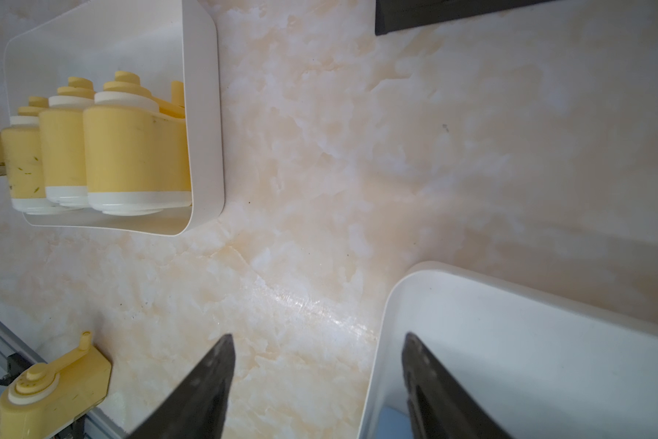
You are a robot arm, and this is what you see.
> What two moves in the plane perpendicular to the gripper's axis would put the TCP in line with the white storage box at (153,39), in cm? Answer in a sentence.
To center the white storage box at (153,39) on the tool axis, the gripper moves 16.5 centimetres left and 12.2 centimetres up.
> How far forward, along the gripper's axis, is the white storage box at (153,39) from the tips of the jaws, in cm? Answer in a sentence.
The gripper's remaining advance to be level with the white storage box at (153,39) is 22.3 centimetres.
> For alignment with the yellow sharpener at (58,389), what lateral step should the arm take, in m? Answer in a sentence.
Relative to the jaws, the side-to-side position of the yellow sharpener at (58,389) is 0.278 metres left.
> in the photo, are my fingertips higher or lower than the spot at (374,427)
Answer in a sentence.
In the photo, the fingertips appear higher than the spot at (374,427).
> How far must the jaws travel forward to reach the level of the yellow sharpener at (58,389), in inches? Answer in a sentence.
Measured along the approach axis, the fingertips are short of the yellow sharpener at (58,389) by 3.6 inches.
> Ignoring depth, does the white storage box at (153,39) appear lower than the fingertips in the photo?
No.
